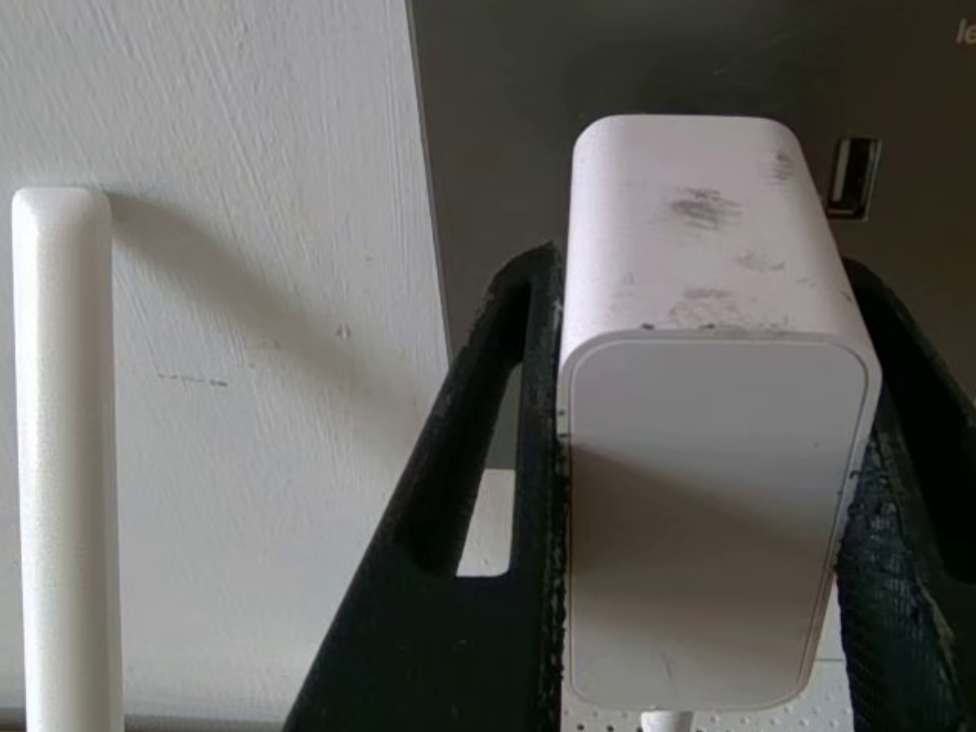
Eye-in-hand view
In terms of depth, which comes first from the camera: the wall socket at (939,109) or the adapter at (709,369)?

It's the adapter.

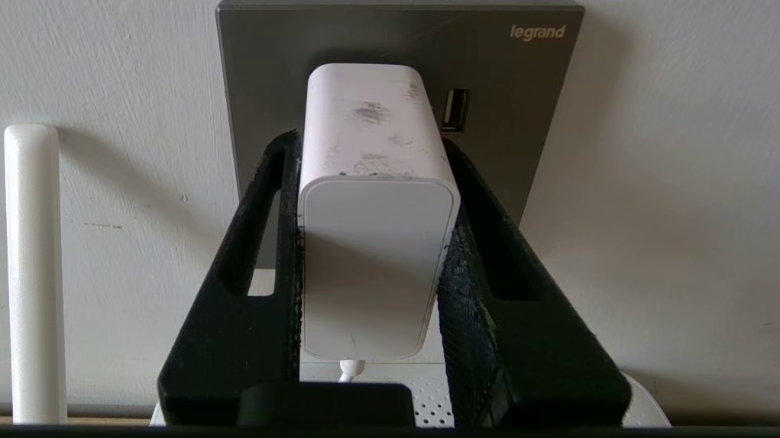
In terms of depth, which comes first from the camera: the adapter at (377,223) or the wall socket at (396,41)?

It's the adapter.

